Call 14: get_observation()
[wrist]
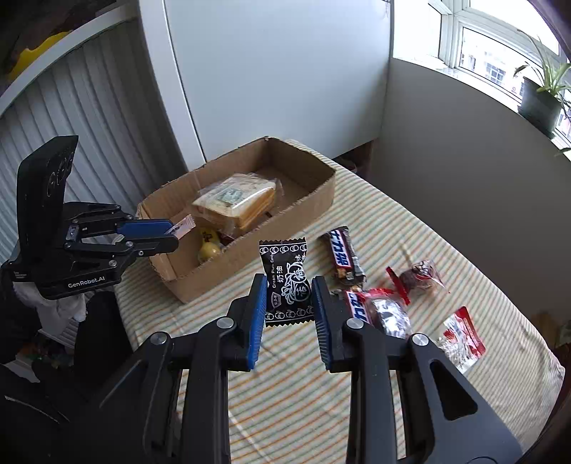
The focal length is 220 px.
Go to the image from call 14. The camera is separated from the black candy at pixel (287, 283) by 119 millimetres.
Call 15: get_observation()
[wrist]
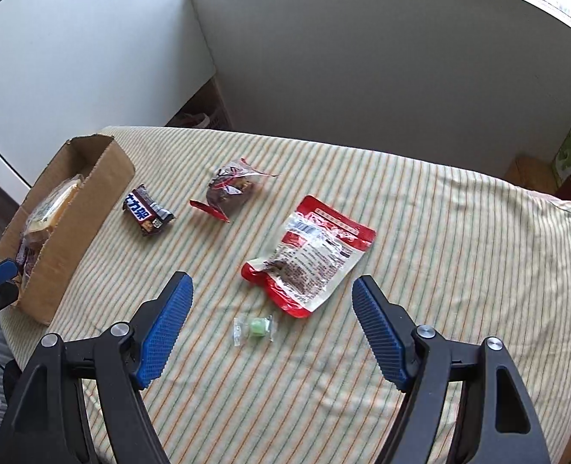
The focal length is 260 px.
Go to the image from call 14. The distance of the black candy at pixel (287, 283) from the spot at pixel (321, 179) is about 234 millimetres.
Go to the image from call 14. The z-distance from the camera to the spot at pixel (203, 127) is 357 millimetres.
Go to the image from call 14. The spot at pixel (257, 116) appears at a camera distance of 414 millimetres.
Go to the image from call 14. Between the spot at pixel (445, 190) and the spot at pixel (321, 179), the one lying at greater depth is the spot at pixel (445, 190).
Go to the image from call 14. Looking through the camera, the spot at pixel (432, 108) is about 491 millimetres away.
